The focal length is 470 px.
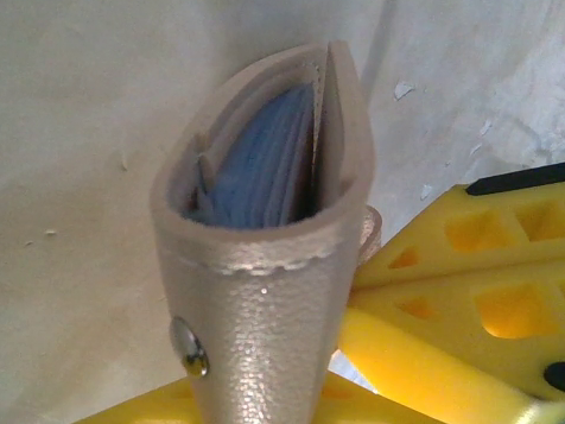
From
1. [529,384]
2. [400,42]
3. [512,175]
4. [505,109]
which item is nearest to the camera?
[529,384]

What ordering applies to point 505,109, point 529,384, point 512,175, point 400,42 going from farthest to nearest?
1. point 505,109
2. point 400,42
3. point 512,175
4. point 529,384

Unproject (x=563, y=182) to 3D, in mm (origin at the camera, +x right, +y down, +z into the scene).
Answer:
(55, -6, 95)

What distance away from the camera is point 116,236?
0.283 feet

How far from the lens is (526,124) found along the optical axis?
25.5 cm

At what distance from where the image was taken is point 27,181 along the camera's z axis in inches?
2.75

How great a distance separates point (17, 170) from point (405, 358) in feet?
0.235

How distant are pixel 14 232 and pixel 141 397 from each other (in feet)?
0.111

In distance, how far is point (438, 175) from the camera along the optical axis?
0.192 metres

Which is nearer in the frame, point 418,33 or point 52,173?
point 52,173

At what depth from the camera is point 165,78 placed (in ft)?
0.267

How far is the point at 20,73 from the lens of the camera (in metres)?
0.064

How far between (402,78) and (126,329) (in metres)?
0.104

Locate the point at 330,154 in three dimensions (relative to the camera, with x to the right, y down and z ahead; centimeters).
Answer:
(0.8, -1.0, 8.0)

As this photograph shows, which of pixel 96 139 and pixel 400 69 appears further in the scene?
pixel 400 69

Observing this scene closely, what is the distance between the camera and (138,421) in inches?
2.72

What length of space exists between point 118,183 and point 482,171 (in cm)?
19.5

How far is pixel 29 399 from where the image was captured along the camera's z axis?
8.5cm

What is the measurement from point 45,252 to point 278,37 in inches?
2.44

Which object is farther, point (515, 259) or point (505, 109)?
point (505, 109)

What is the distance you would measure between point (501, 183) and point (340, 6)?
0.174 feet

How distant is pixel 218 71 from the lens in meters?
0.090

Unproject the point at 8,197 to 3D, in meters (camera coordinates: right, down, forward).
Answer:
(-0.042, -0.002, 0.069)
